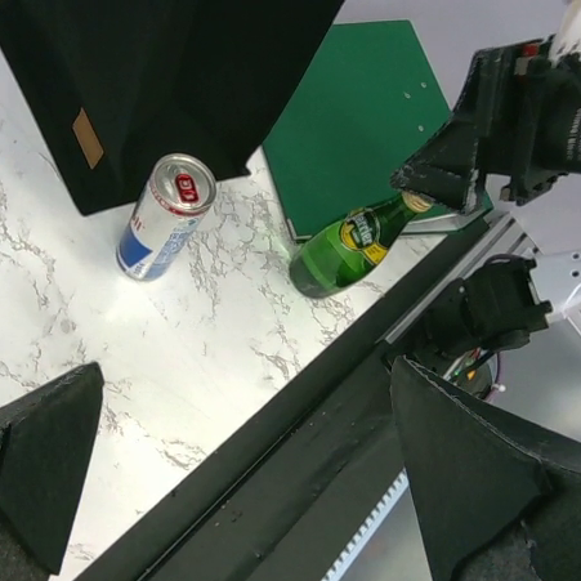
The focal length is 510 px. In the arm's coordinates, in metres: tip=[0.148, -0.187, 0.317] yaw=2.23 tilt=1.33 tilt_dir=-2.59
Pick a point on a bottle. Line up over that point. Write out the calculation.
Bottle: at (354, 244)
Going straight down, the gripper lands at: (87, 479)
Offset right in the image: about 0.202 m
Offset up in the image: about 0.209 m
Image right, in the arm's axes = (cos(yaw), sin(yaw)) = (cos(2.23), sin(2.23)) = (-0.612, 0.790)
Image up, in the arm's axes = (-sin(yaw), cos(yaw)) = (-0.790, -0.612)
Move = offset right * image right + offset up * image up = 0.202 * (-0.612, 0.790) + 0.209 * (-0.790, -0.612) = (-0.289, 0.032) m
Goal = tip + move = (0.148, -0.187) + (-0.289, 0.032) = (-0.141, -0.155) m
Length of the move = sqrt((-0.289)^2 + 0.032^2) = 0.291 m
Lined up already (within 0.02 m)? 0.291 >= 0.02, so no
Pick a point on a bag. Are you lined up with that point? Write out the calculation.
Bag: at (129, 83)
Going straight down, the gripper lands at: (87, 479)
Offset right in the image: about -0.026 m, after correcting for the viewing angle (in raw pixels, the point is right of the landing spot)
Offset up in the image: about 0.274 m
Image right, in the arm's axes = (cos(yaw), sin(yaw)) = (cos(2.23), sin(2.23)) = (-0.612, 0.790)
Image up, in the arm's axes = (-sin(yaw), cos(yaw)) = (-0.790, -0.612)
Move = offset right * image right + offset up * image up = -0.026 * (-0.612, 0.790) + 0.274 * (-0.790, -0.612) = (-0.201, -0.188) m
Goal = tip + move = (0.148, -0.187) + (-0.201, -0.188) = (-0.053, -0.375) m
Length of the move = sqrt((-0.201)^2 + (-0.188)^2) = 0.275 m
Lined up (within 0.02 m)? 0.275 >= 0.02, so no
